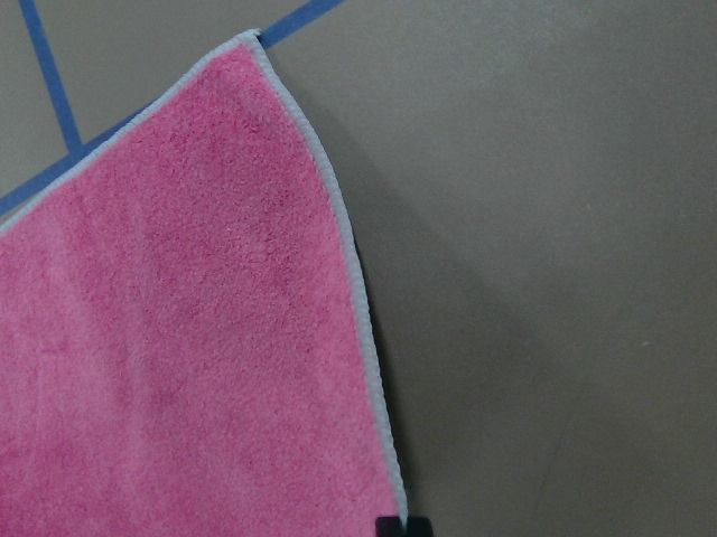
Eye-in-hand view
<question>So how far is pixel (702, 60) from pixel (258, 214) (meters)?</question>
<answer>0.195m.</answer>
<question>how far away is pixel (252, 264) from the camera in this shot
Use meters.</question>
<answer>0.237m.</answer>
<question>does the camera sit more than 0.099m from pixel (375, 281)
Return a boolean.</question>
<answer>True</answer>
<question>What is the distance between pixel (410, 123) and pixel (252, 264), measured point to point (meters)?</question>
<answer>0.096m.</answer>
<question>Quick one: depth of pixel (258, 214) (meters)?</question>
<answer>0.243m.</answer>
